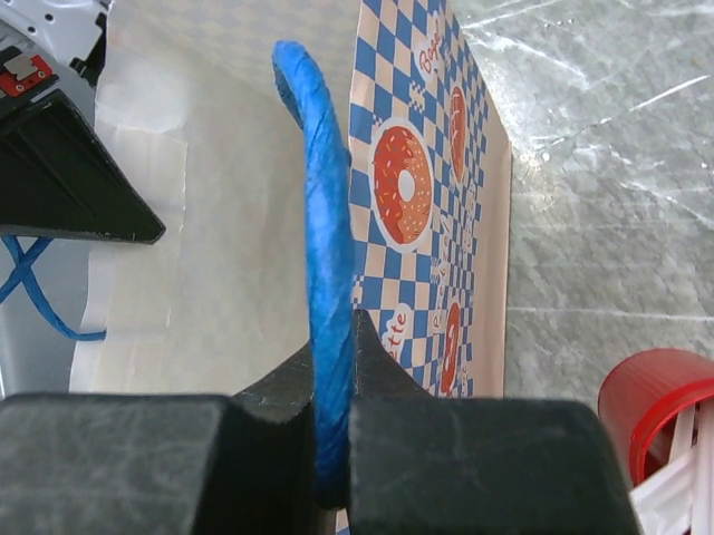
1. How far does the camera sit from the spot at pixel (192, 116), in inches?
10.0
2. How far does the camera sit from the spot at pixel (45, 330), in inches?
19.0
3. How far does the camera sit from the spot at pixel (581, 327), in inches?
14.9
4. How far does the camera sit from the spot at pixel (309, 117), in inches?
3.1
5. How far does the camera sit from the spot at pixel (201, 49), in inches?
9.8
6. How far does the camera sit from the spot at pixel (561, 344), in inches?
15.1
